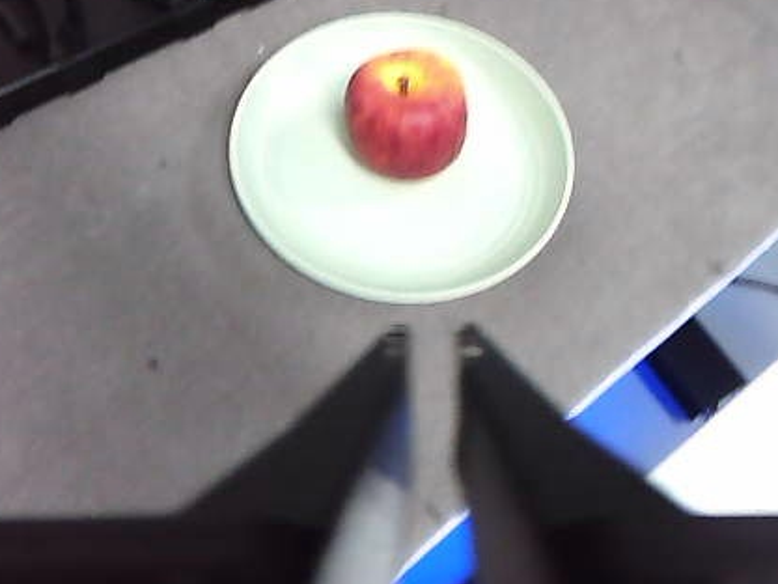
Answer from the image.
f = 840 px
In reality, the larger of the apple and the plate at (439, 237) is the plate.
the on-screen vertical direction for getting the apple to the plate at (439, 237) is down
